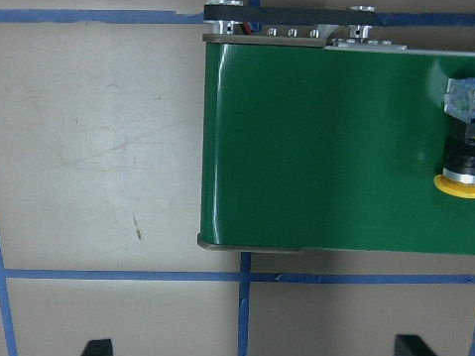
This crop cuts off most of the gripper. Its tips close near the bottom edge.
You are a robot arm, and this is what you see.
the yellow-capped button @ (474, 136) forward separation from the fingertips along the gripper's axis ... 15.3 centimetres
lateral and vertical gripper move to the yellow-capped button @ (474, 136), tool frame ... Right 15.8 centimetres, up 7.1 centimetres
